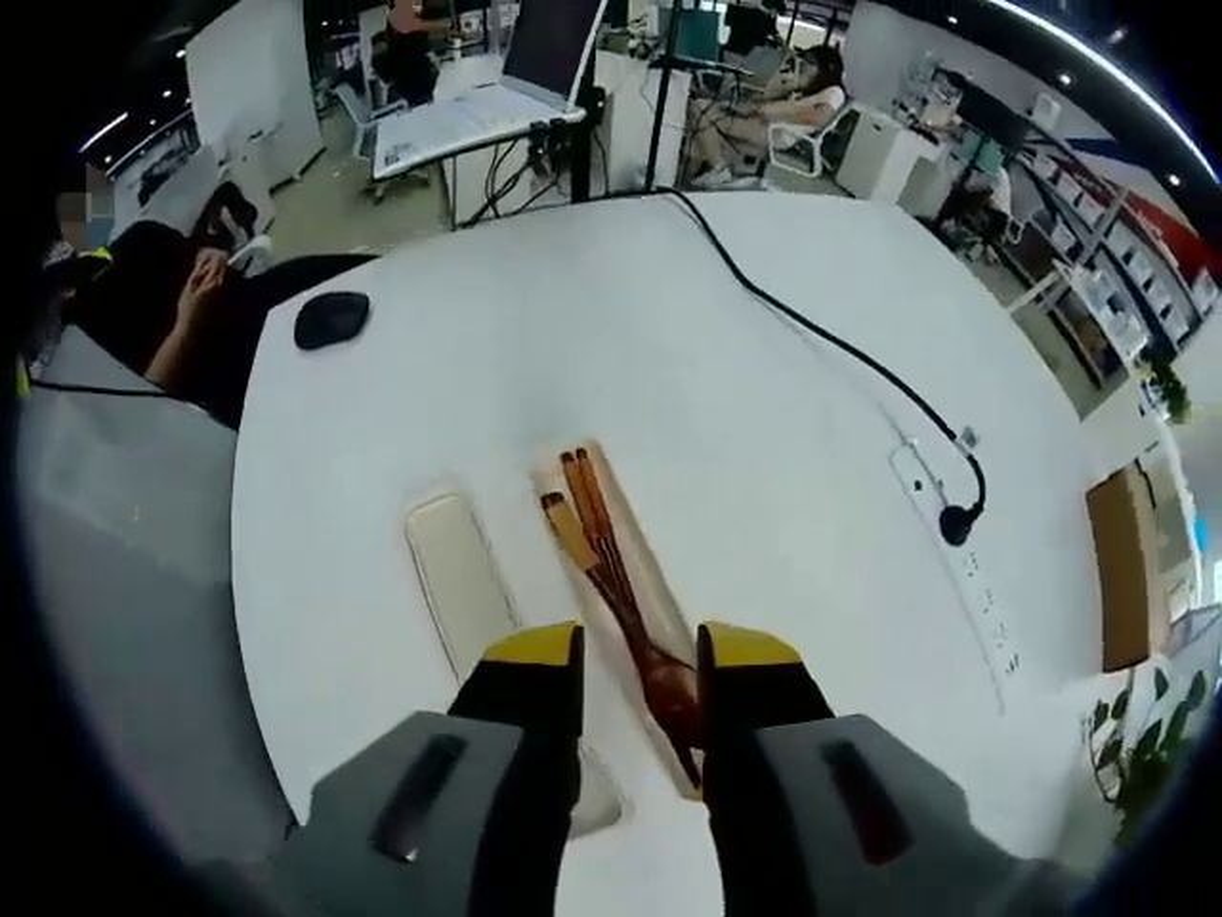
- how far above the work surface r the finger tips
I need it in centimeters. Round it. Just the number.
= 12
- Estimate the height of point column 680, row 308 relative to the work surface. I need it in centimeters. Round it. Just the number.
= 0
